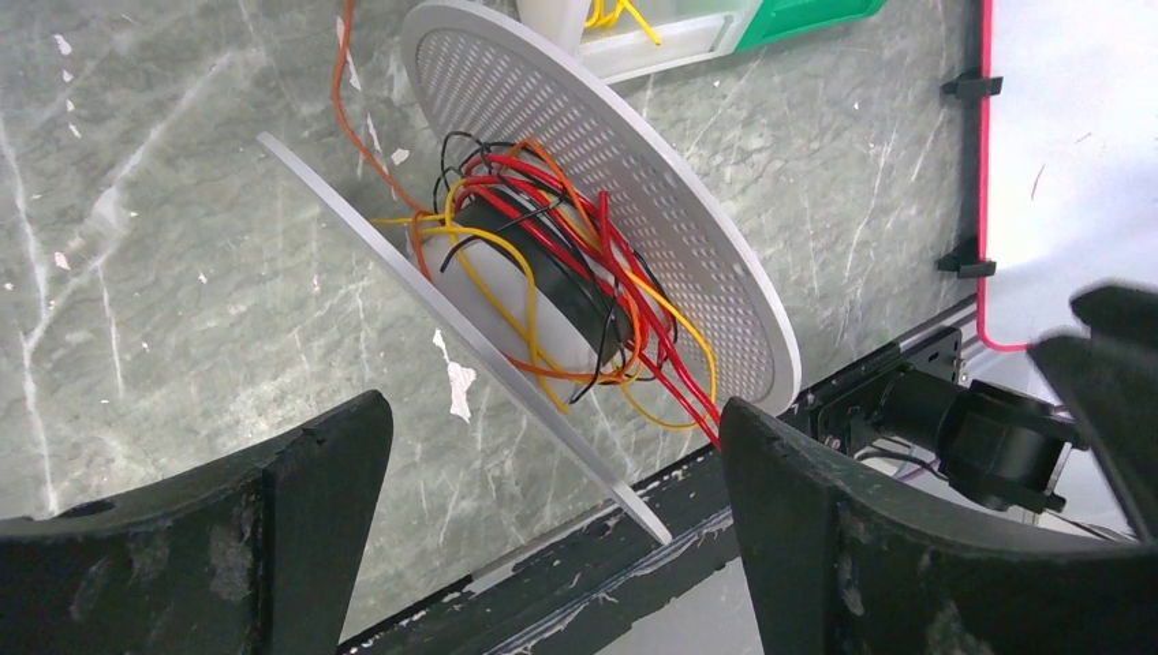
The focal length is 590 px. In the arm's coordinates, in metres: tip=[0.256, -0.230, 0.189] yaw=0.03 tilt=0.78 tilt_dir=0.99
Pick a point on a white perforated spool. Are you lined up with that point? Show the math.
White perforated spool: pixel (504, 89)
Going straight down, the gripper lands at: (483, 349)
Offset right in the picture: about 0.011 m
Offset up in the picture: about 0.080 m
Picture right, in the arm's axes = (cos(yaw), sin(yaw)) = (cos(0.03), sin(0.03)) = (1.000, 0.030)
Picture up, in the arm's axes = (-sin(yaw), cos(yaw)) = (-0.030, 1.000)
Move = offset right * picture right + offset up * picture up = 0.011 * (1.000, 0.030) + 0.080 * (-0.030, 1.000) = (0.009, 0.080) m
Goal = tip + move = (0.256, -0.230) + (0.009, 0.080) = (0.265, -0.150) m
Length of the move = sqrt(0.009^2 + 0.080^2) = 0.081 m
Lined up (within 0.02 m)? 0.081 >= 0.02, so no
